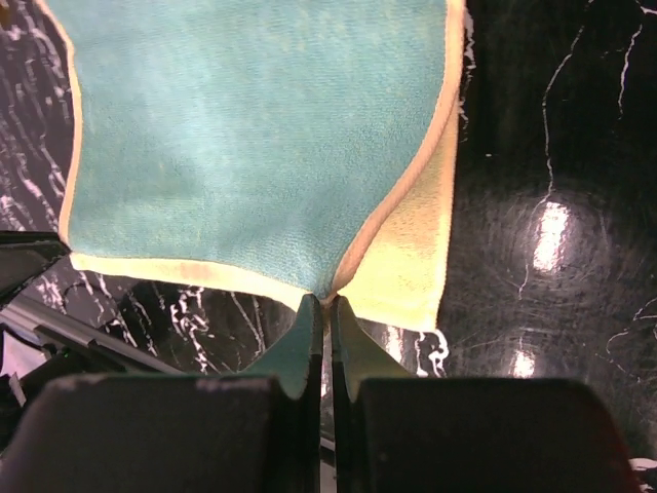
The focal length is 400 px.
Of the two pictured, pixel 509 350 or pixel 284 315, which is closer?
pixel 509 350

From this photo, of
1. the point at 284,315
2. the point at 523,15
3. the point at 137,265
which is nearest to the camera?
the point at 523,15

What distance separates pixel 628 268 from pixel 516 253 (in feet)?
0.139

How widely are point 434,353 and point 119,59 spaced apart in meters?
0.258

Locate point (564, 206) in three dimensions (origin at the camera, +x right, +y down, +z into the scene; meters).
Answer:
(0.095, -0.018, 0.164)

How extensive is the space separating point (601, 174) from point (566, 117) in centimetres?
2.6

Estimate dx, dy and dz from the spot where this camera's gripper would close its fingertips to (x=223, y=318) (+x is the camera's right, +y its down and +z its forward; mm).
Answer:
(-87, 36, 179)

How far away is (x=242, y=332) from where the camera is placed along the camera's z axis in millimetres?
322

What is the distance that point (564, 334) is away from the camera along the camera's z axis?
18.9cm

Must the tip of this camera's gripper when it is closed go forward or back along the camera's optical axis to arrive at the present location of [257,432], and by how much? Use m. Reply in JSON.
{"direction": "back", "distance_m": 0.116}

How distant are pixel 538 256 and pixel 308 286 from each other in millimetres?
105

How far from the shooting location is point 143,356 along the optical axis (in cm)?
44.3

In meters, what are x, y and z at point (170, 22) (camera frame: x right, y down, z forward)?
(-0.086, -0.122, 0.212)

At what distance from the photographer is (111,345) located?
1.555ft

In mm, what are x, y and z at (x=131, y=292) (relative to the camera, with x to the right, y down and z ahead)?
(-194, 40, 387)

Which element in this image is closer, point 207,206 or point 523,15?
point 523,15

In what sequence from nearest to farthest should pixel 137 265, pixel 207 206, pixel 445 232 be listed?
1. pixel 445 232
2. pixel 207 206
3. pixel 137 265

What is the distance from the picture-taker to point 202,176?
0.234 metres

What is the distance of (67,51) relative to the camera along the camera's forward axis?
0.853ft

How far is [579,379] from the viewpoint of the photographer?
0.195m

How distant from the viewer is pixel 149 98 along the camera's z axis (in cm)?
24.0

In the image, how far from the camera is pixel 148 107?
9.58 inches

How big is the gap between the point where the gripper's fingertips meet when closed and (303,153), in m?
0.083

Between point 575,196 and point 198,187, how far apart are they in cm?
19.2

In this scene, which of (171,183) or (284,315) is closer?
(171,183)

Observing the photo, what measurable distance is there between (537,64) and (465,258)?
8.8 cm

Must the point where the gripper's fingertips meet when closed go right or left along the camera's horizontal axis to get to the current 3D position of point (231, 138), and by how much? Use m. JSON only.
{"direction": "left", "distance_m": 0.053}
